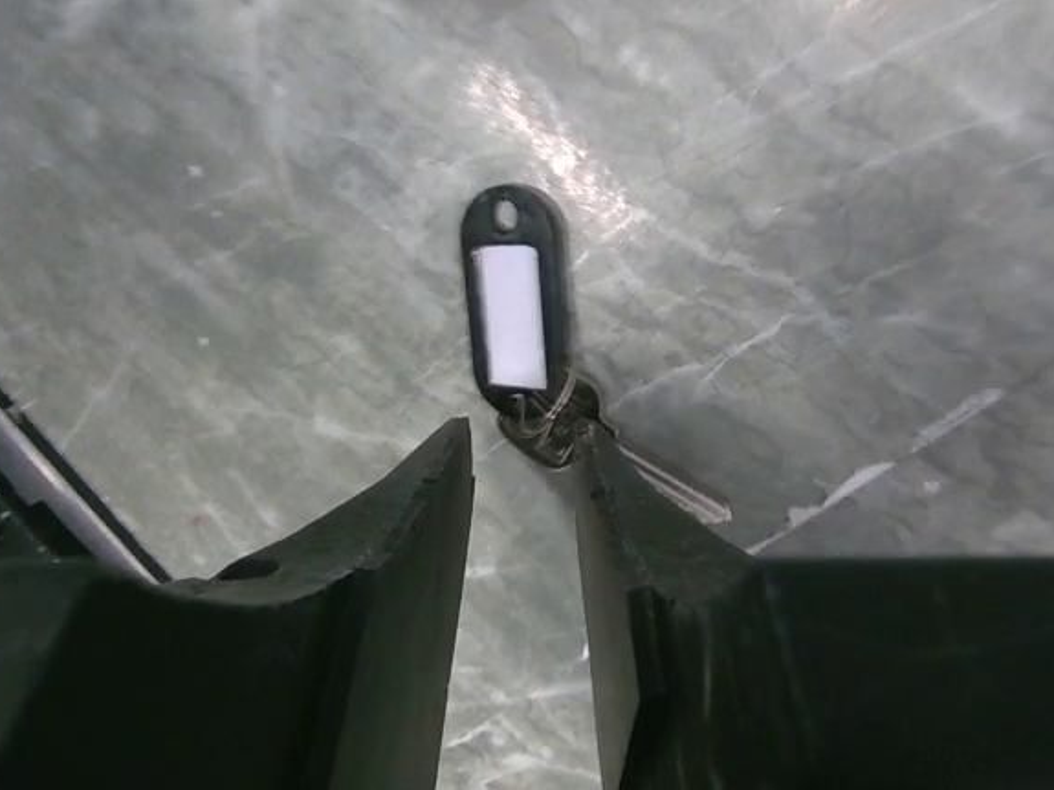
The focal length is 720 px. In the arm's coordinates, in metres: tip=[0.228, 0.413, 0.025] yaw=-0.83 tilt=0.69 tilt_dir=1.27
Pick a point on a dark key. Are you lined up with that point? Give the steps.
Dark key: pixel (536, 438)
Going straight down, the gripper lands at: (532, 424)
Error right in the picture ≈ 0.001 m
Error up in the picture ≈ -0.004 m
Picture right, in the arm's axes = (cos(yaw), sin(yaw)) = (cos(-0.83), sin(-0.83)) = (0.675, -0.738)
Picture up, in the arm's axes = (-sin(yaw), cos(yaw)) = (0.738, 0.675)
Move = error right × picture right + error up × picture up = 0.001 × (0.675, -0.738) + (-0.004) × (0.738, 0.675) = (-0.002, -0.003) m
New position = tip + move = (0.228, 0.413) + (-0.002, -0.003) = (0.226, 0.410) m
Distance to move = √((-0.002)² + (-0.003)²) = 0.004 m
Lined up (within 0.02 m)? 0.004 < 0.02, so yes
